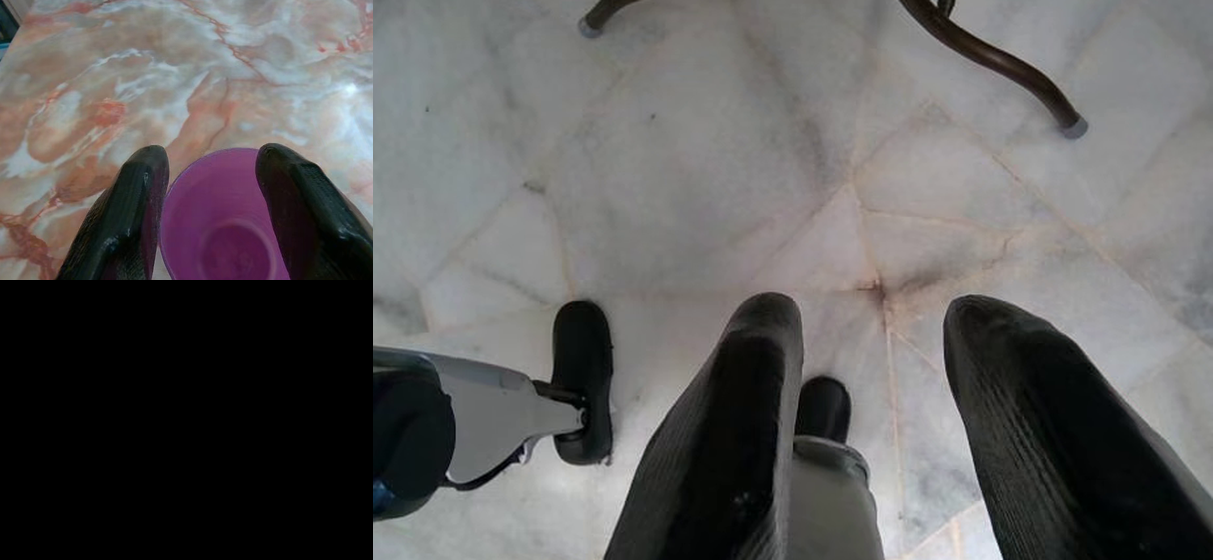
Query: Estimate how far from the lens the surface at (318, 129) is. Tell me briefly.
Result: Approximately 0.224 meters.
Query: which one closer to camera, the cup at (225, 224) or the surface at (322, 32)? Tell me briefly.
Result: The cup at (225, 224), by the look of it.
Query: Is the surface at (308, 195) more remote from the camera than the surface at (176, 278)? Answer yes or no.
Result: no
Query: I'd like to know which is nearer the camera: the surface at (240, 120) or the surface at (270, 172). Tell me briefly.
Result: The surface at (270, 172), I think.
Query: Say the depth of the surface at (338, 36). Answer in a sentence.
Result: It's roughly 0.308 meters from the lens.
